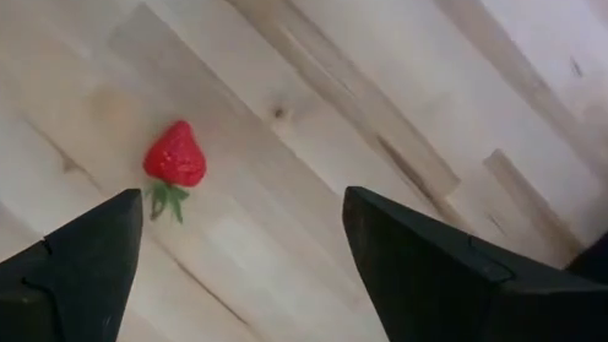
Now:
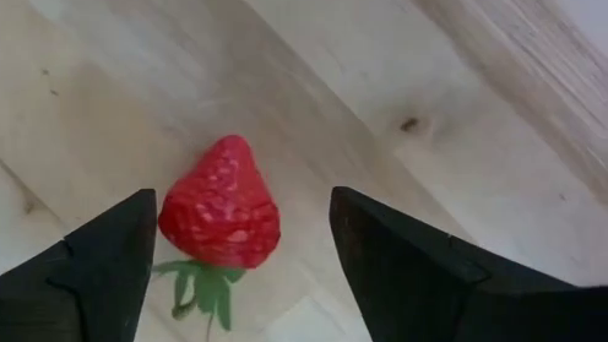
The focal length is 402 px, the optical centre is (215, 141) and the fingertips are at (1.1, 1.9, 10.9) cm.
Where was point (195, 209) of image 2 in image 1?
[162, 155]
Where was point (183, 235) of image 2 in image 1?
[156, 168]
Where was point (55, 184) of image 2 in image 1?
[85, 154]
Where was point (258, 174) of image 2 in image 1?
[197, 138]
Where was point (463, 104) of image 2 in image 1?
[306, 104]
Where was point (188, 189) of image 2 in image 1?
[159, 146]
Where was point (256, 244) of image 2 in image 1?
[193, 173]
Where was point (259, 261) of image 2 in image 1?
[195, 182]
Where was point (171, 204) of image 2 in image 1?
[155, 152]
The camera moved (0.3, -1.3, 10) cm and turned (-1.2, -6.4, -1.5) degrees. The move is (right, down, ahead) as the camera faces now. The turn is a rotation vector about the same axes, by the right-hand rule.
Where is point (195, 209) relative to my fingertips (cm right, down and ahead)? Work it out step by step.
In image 1: (162, 155)
Lens distortion: small
With the camera's turn undone = (162, 155) rotated by (1.2, 6.4, 1.5) degrees = (207, 146)
Shift in y = 146 - 209 = -63 px
Pixels from centre = 146 - 141 = 5 px
Depth = (focal length · move down - pixels from centre · move ahead) / shift = (402 · (-1.3) - 5 · 10) / (-63) = (-522.6 - 50) / (-63) = -572.6 / (-63) = 9.1 cm
Right of the camera = (x - centre x) · depth / focal length = (195 - 215) · 9.1 / 402 = -0.5 cm
Down from the camera = (y - centre y) · depth / focal length = (209 - 141) · 9.1 / 402 = 1.5 cm
From the fingertips = (right, down, depth) - fingertips = (-0.5, 1.5, 9.1) - (1.1, 1.9, 10.9) = (-1.6, -0.4, -1.8) cm
Would the fingertips close on that exact spot? yes
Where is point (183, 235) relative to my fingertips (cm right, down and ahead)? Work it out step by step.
In image 1: (156, 168)
Lens distortion: small
With the camera's turn undone = (156, 168) rotated by (1.2, 6.4, 1.5) degrees = (201, 158)
Shift in y = 158 - 235 = -77 px
Pixels from centre = 158 - 141 = 17 px
Depth = (focal length · move down - pixels from centre · move ahead) / shift = (402 · (-1.3) - 17 · 10) / (-77) = (-522.6 - 170) / (-77) = -692.6 / (-77) = 9.0 cm
Right of the camera = (x - centre x) · depth / focal length = (183 - 215) · 9.0 / 402 = -0.7 cm
Down from the camera = (y - centre y) · depth / focal length = (235 - 141) · 9.0 / 402 = 2.1 cm
From the fingertips = (right, down, depth) - fingertips = (-0.7, 2.1, 9.0) - (1.1, 1.9, 10.9) = (-1.8, 0.2, -1.9) cm
Would the fingertips close on that exact spot? yes
